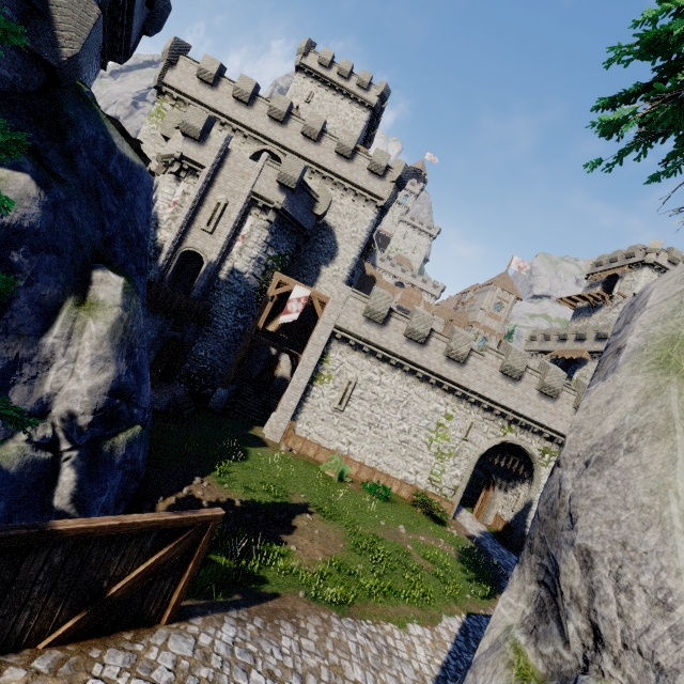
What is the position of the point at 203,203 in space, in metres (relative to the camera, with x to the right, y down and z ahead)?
(-9.45, -9.45, 23.34)

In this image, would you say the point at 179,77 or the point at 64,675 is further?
the point at 179,77

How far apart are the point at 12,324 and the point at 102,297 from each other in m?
2.11

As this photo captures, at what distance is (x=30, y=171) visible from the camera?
756 centimetres

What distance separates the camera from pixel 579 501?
5.36 feet

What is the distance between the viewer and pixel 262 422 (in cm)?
2433

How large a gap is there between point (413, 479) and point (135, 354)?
19.1 metres

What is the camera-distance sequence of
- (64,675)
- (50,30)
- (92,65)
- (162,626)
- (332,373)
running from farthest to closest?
(332,373), (92,65), (50,30), (162,626), (64,675)

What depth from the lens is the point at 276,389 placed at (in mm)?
27609

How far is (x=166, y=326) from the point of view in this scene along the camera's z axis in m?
17.2

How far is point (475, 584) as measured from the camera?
15117 mm

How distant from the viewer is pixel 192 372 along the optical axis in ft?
76.2

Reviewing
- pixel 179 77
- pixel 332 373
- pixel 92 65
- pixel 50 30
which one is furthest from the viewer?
pixel 179 77

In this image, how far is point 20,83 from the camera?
802cm

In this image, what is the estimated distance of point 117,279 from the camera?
9234 millimetres

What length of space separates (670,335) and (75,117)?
1309cm

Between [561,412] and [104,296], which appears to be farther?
[561,412]

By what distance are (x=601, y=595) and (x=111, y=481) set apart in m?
10.4

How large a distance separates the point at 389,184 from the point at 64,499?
2880 cm

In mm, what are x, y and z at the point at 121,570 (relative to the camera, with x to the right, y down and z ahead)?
(-3088, 3193, 4785)

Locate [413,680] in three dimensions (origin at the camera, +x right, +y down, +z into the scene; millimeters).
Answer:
(1719, 8183, 8273)

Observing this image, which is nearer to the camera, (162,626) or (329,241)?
(162,626)

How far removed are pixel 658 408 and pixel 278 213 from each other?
24.8 m
